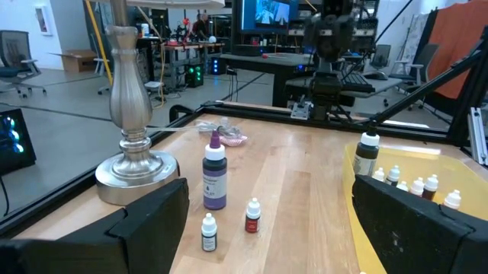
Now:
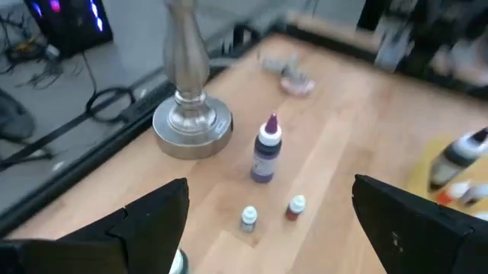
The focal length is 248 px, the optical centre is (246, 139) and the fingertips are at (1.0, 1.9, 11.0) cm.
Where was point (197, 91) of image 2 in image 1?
[141, 134]
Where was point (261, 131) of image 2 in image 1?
[206, 147]
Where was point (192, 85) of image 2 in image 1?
[137, 127]
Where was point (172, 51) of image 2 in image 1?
[119, 93]
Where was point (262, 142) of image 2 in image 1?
[208, 158]
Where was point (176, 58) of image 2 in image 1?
[122, 100]
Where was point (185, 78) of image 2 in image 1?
[131, 121]
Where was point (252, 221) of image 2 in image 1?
[213, 232]
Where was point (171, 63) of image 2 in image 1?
[117, 106]
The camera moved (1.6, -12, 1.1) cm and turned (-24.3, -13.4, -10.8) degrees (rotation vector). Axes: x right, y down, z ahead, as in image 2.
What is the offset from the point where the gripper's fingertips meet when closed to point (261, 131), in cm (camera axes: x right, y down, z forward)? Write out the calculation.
Match in image 1: (206, 147)
Lens distortion: small
With the camera's turn undone = (206, 147) rotated by (24.3, 13.4, 10.8) degrees = (274, 34)
Shift in y = 34 - 131 = -97 px
Pixels from centre = 34 - 139 = -105 px
Depth = (focal length · move down - pixels from centre · move ahead) / shift = (248 · (-12) - (-105) · 1.1) / (-97) = (-2976 - (-115.5)) / (-97) = -2860.5 / (-97) = 29.5 cm
Right of the camera = (x - centre x) · depth / focal length = (261 - 246) · 29.5 / 248 = 1.8 cm
Down from the camera = (y - centre y) · depth / focal length = (131 - 139) · 29.5 / 248 = -1.0 cm
Offset = (right, down, depth) - fingertips = (1.8, -1.0, 29.5) - (1.0, 1.9, 11.0) = (0.8, -2.9, 18.5) cm
Would closing now pinch that exact spot? no
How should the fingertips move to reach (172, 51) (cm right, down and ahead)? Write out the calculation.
Match in image 1: (119, 93)
Lens distortion: small
With the camera's turn undone = (119, 93) rotated by (24.3, 13.4, 10.8) degrees = (190, -45)
Shift in y = -45 - 51 = -96 px
Pixels from centre = -45 - 139 = -184 px
Depth = (focal length · move down - pixels from centre · move ahead) / shift = (248 · (-12) - (-184) · 1.1) / (-96) = (-2976 - (-202.4)) / (-96) = -2773.6 / (-96) = 28.9 cm
Right of the camera = (x - centre x) · depth / focal length = (172 - 246) · 28.9 / 248 = -8.6 cm
Down from the camera = (y - centre y) · depth / focal length = (51 - 139) · 28.9 / 248 = -10.3 cm
Offset = (right, down, depth) - fingertips = (-8.6, -10.3, 28.9) - (1.0, 1.9, 11.0) = (-9.6, -12.2, 17.9) cm
Would closing now pinch that exact spot? no
